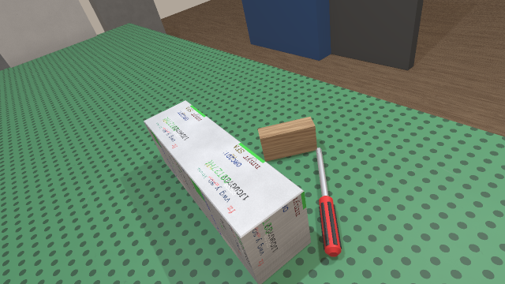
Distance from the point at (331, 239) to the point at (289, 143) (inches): 5
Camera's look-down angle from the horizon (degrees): 37
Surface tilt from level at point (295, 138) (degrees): 90
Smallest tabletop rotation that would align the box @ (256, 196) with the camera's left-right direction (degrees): 55
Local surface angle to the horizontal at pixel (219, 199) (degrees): 0
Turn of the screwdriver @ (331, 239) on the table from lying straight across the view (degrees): 85
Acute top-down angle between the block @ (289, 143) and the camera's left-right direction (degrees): 6
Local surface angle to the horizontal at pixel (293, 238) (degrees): 90
